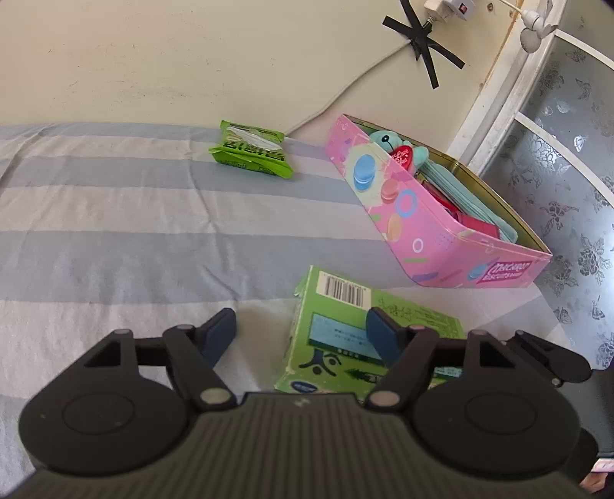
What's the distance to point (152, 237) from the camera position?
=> around 18.4 centimetres
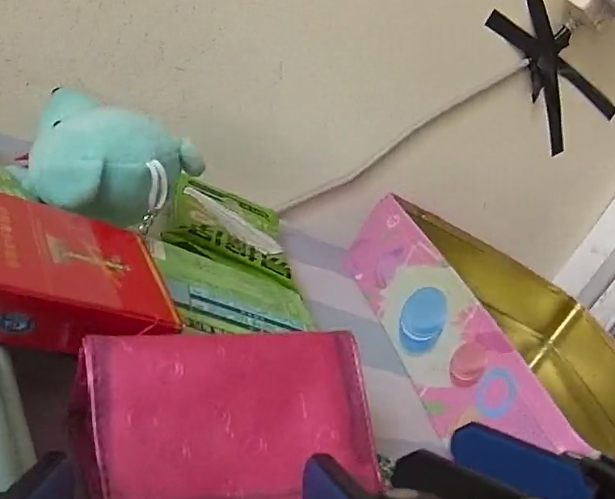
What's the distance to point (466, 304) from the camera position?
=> around 36.8 centimetres
